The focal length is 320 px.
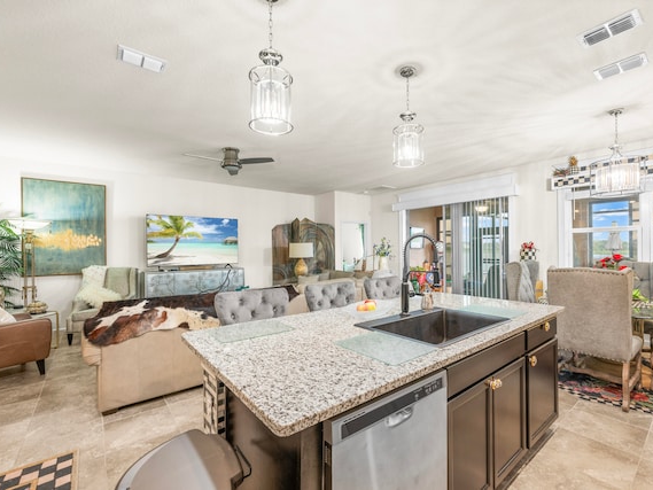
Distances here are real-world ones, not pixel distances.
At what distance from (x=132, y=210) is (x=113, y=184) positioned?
50 centimetres

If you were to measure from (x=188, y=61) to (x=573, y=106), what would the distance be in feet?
11.0

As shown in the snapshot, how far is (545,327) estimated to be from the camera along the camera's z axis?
72.1 inches

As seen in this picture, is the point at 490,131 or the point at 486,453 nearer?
the point at 486,453

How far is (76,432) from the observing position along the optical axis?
2.30 m

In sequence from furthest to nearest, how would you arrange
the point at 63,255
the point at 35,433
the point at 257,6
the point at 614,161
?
the point at 63,255 → the point at 614,161 → the point at 35,433 → the point at 257,6

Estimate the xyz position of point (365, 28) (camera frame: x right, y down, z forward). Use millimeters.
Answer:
(238, -1308, 1903)

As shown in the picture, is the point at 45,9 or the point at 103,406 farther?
the point at 103,406

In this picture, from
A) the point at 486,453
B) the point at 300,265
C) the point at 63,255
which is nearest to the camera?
the point at 486,453

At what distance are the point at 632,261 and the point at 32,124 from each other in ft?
22.5

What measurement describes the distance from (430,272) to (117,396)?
2.55m

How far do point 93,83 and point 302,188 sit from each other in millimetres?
4499

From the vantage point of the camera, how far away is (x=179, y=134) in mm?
3659

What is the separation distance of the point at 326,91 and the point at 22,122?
3.16 meters

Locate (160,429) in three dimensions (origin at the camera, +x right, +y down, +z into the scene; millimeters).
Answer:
(-1184, 1318, 2302)

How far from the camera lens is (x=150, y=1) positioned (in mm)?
1716

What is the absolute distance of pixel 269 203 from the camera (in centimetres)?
706

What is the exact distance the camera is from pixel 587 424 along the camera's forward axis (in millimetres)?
2198

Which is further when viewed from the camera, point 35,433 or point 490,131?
point 490,131

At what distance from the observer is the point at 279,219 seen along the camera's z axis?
23.6 ft

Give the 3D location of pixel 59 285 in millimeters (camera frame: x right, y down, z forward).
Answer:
(-4062, 609, 4958)

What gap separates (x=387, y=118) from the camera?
321cm

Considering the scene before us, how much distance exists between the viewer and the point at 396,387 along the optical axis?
3.23 feet
